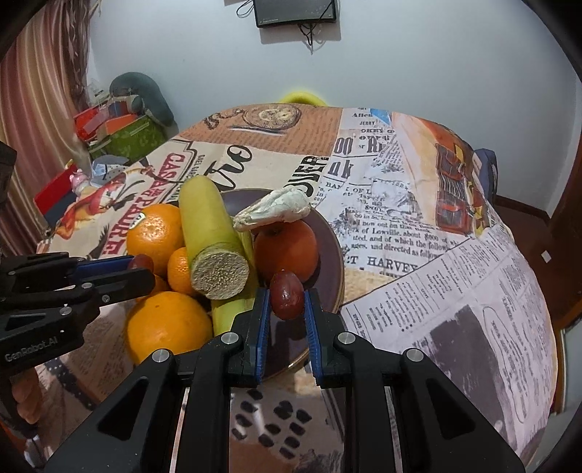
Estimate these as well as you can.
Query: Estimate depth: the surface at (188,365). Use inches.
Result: Roughly 2.6 inches
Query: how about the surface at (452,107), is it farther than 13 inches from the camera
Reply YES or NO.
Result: YES
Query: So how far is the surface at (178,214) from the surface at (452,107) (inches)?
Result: Roughly 53.1 inches
